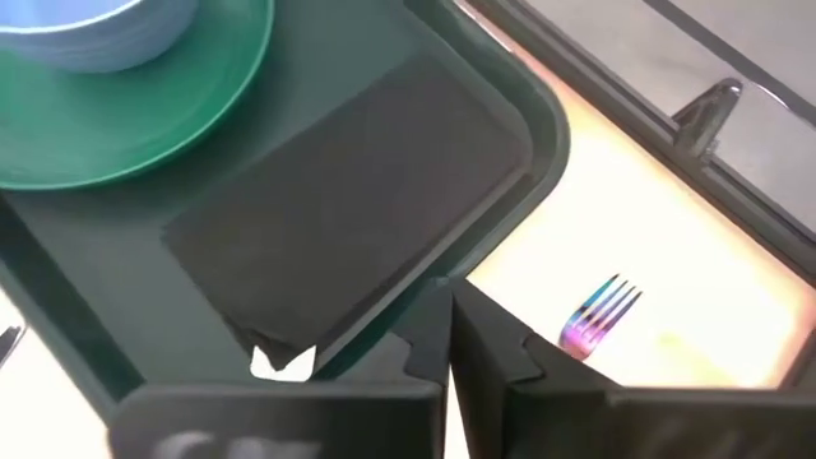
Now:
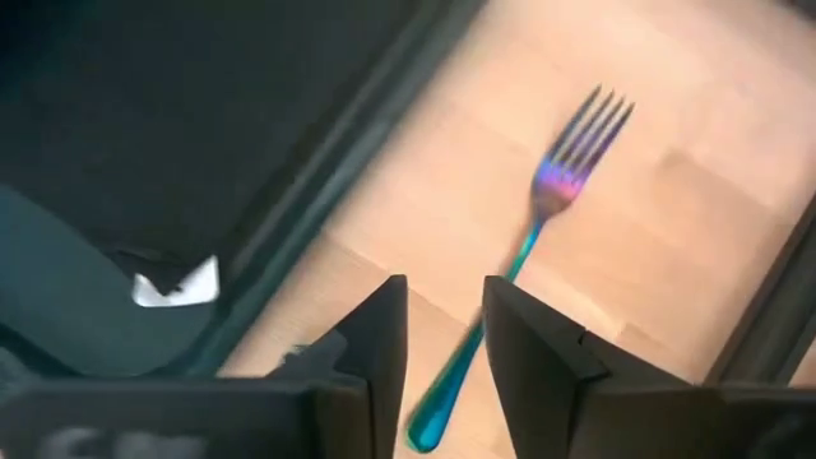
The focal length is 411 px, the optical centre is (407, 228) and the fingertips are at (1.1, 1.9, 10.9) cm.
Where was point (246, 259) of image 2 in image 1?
[332, 353]
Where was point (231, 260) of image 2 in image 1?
[323, 351]
